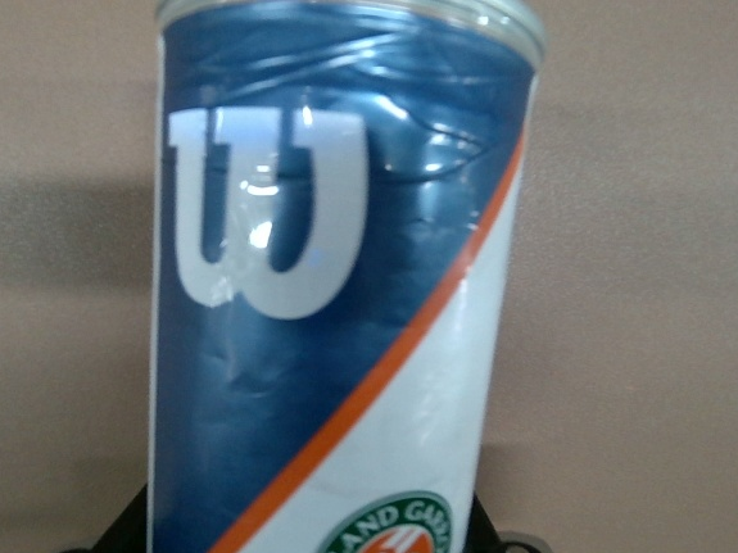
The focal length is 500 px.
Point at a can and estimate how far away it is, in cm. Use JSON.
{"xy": [340, 141], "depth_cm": 7.7}
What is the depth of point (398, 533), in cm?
9.1
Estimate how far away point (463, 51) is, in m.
0.08
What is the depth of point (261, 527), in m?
0.09
